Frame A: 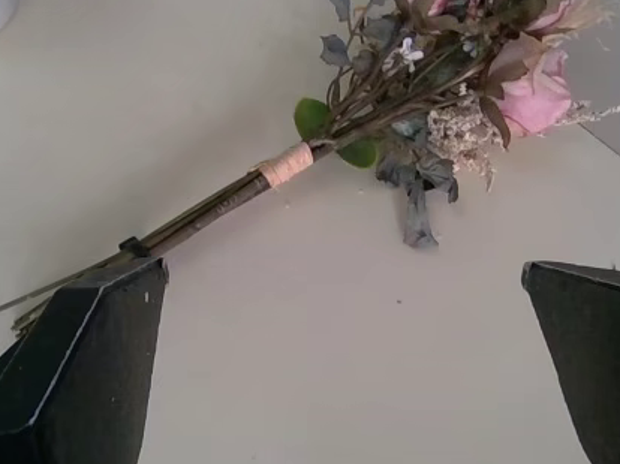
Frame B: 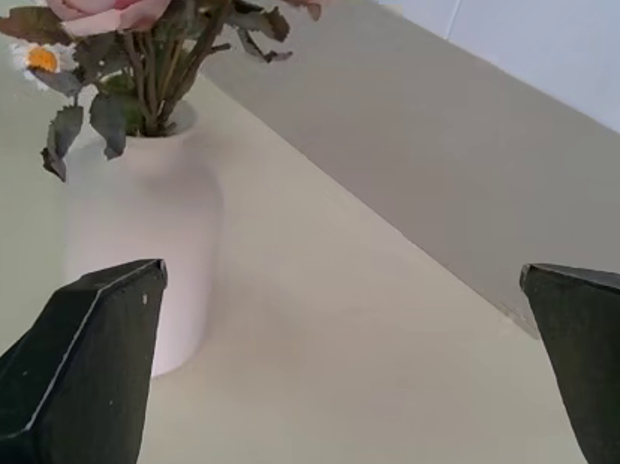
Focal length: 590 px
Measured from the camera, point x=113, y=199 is 246 millimetres away.
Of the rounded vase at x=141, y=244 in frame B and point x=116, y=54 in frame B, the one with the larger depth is the rounded vase at x=141, y=244 in frame B.
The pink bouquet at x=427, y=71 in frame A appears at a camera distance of 280 millimetres.
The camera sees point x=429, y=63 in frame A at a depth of 282 millimetres.
